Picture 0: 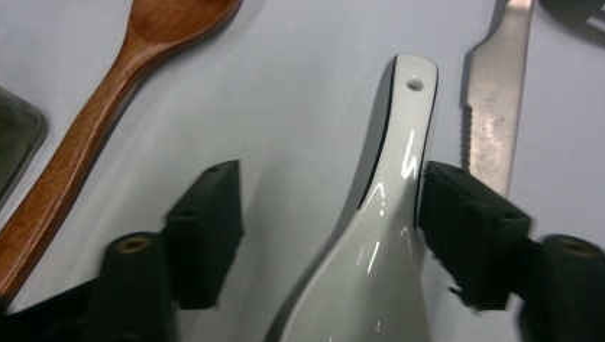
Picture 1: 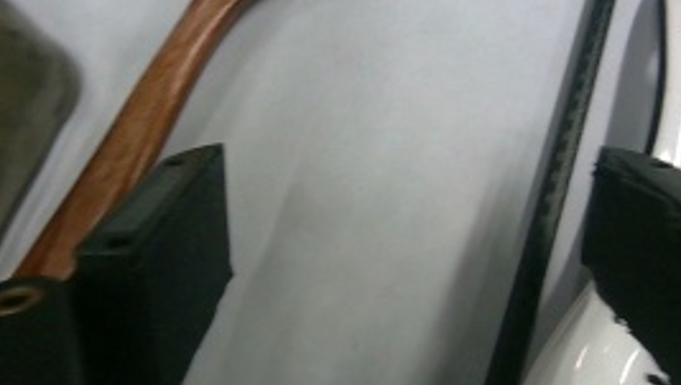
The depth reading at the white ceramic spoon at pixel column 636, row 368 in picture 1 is 4.1 inches.
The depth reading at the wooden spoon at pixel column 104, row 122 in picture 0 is 4.4 inches.
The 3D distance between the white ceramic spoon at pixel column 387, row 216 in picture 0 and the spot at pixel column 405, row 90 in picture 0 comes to 1.8 inches.
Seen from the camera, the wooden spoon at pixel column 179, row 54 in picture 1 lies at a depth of 4.6 inches.
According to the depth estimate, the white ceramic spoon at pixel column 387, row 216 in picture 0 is 3.9 inches from the camera.
